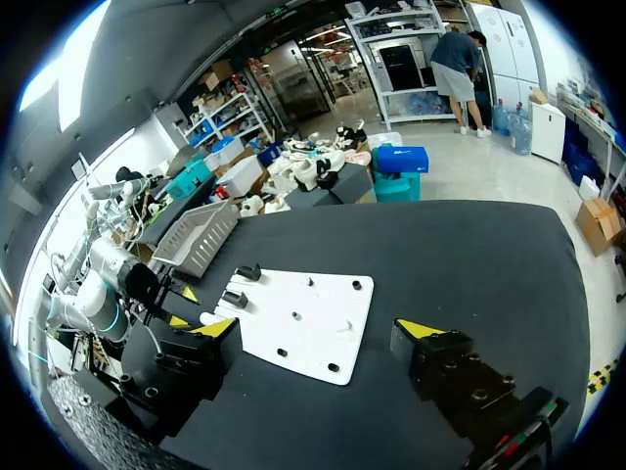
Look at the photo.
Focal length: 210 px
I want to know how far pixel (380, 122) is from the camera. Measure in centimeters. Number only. 280.8
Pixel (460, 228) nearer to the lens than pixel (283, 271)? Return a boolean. true
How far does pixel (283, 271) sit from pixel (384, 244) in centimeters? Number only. 18.8
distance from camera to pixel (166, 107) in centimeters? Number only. 318.0
